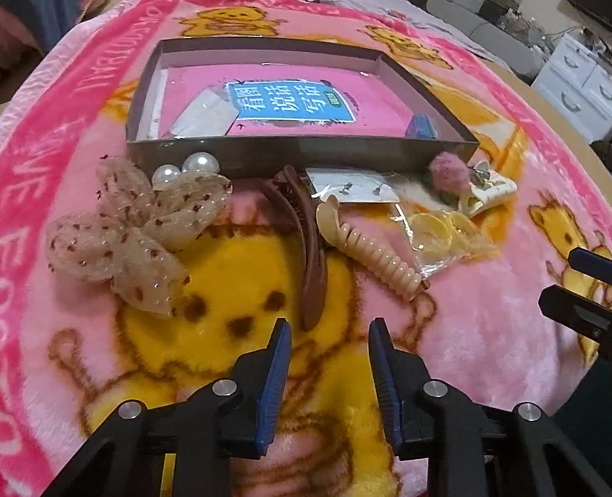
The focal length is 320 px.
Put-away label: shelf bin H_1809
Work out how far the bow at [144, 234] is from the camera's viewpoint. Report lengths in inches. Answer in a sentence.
The distance between the camera and the bow at [144, 234] comes out to 5.6 inches.
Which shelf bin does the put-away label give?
H_1809
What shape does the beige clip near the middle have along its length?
Spiral, coiled ridges
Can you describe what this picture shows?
A gripper is positioned over a soft pink and yellow cartoon blanket holding hair accessories, small clear packets and a shallow open box.
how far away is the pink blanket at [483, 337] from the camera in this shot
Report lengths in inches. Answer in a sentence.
The pink blanket at [483, 337] has a depth from the camera of 7.1 inches.
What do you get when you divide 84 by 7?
Dividing 84 by 7 gives 12.
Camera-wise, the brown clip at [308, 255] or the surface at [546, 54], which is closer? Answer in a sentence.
Looking at the brown clip at [308, 255] and the surface at [546, 54], the camera sits closer to the brown clip at [308, 255].
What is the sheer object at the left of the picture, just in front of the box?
A hair bow
